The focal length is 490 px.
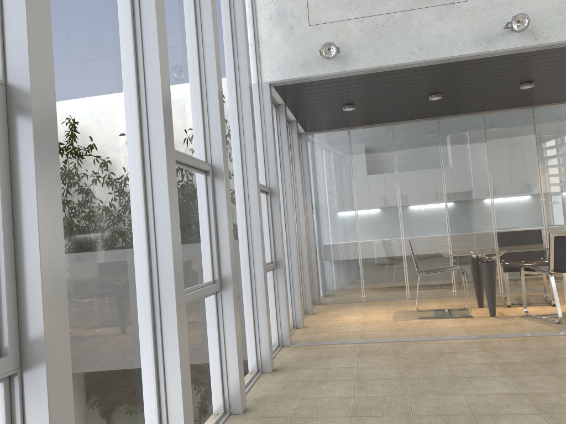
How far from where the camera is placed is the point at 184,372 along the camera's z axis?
2282 mm

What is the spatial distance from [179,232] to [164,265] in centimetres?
19

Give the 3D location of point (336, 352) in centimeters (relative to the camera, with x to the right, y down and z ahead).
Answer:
(49, 129, 451)

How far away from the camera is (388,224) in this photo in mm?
7483

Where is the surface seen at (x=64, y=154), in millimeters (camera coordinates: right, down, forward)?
(-763, -202, 1714)

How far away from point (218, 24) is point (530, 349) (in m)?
3.67

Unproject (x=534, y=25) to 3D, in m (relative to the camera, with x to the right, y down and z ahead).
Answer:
(2.35, -1.75, 4.59)

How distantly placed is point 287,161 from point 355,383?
3031 millimetres

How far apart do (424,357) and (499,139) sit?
4374 mm

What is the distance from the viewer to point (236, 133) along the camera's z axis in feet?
13.2

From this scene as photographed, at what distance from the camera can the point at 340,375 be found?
3774 mm

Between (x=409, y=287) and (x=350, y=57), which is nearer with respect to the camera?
(x=350, y=57)

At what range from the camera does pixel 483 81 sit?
5671 millimetres

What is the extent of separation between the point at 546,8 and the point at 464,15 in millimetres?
738

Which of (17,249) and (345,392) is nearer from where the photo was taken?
(17,249)

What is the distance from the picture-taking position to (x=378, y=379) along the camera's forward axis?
11.8ft

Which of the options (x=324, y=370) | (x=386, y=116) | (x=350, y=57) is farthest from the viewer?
(x=386, y=116)

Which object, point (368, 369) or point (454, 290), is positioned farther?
point (454, 290)

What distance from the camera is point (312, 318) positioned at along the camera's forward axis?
21.0 ft

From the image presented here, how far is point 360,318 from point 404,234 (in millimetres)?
1850

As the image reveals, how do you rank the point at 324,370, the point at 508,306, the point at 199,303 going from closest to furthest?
1. the point at 199,303
2. the point at 324,370
3. the point at 508,306

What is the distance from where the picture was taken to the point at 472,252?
18.9ft

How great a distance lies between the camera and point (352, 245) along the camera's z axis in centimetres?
754
